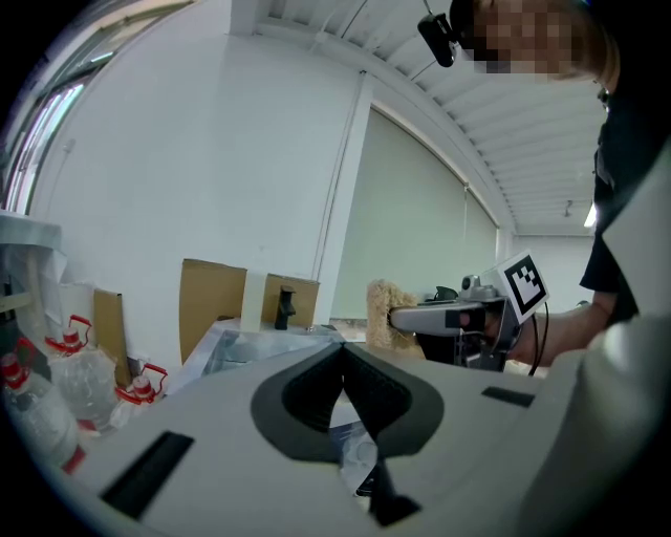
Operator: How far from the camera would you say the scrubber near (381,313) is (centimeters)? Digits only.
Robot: 17.5
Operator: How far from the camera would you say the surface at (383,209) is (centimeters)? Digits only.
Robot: 108.8
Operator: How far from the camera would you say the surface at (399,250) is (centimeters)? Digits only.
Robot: 116.4
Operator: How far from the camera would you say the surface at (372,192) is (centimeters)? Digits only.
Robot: 104.8
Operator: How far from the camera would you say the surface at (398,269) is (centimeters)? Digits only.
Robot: 116.8
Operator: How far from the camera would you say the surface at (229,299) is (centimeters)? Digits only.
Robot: 58.1
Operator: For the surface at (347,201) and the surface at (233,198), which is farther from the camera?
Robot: surface at (347,201)
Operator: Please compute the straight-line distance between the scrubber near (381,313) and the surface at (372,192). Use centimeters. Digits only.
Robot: 106.9
